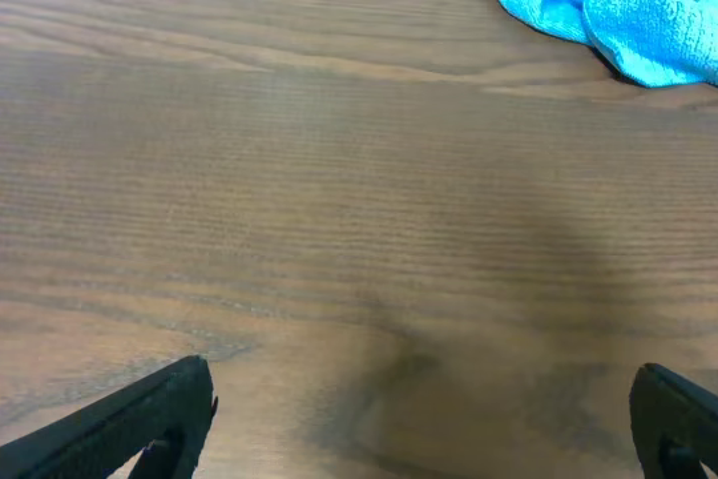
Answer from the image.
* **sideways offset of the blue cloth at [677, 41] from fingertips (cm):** 17.3 right
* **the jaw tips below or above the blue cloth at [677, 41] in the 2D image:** below
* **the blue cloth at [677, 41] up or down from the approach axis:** up
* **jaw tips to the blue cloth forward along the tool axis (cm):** 24.5
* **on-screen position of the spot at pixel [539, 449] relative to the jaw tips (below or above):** below
